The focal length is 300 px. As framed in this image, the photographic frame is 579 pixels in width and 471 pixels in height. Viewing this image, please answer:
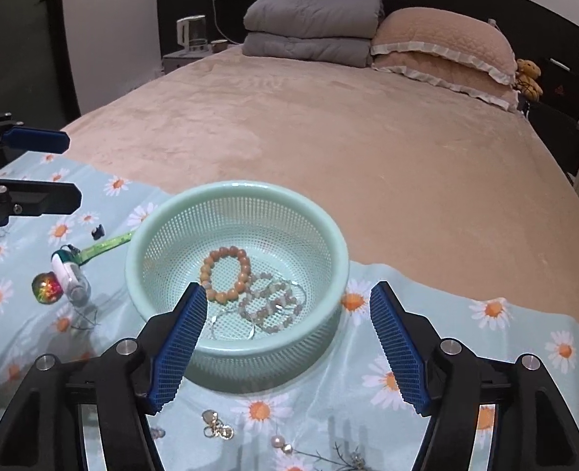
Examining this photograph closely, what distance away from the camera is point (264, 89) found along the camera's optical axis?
32.02 inches

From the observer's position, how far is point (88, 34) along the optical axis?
4.193ft

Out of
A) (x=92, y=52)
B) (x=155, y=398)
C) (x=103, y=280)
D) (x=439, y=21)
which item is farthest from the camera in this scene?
(x=92, y=52)

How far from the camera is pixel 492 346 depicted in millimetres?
259

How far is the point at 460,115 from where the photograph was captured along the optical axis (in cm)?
79.1

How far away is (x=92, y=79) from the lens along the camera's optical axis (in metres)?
1.482

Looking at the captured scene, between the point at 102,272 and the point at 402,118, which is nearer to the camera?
the point at 102,272

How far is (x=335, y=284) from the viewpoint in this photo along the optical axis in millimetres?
252

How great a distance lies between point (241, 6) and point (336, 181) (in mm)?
1685

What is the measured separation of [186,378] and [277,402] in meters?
0.090

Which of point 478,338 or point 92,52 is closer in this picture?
point 478,338

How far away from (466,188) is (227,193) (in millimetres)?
429

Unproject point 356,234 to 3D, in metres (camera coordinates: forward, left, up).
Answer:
(0.393, -0.089, 0.001)

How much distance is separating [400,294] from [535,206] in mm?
427

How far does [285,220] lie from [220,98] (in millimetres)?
575

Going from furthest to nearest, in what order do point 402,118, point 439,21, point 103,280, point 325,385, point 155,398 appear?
point 439,21
point 402,118
point 103,280
point 325,385
point 155,398

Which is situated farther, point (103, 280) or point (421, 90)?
point (421, 90)

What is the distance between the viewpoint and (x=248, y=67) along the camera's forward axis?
3.403ft

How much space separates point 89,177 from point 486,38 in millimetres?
1456

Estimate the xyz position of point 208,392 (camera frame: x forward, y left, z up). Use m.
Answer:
(0.250, 0.075, -0.149)

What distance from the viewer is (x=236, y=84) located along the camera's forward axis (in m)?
0.855

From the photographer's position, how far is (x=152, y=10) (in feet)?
5.328

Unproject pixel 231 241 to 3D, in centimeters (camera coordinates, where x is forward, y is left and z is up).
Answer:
(37.3, 7.3, -0.8)
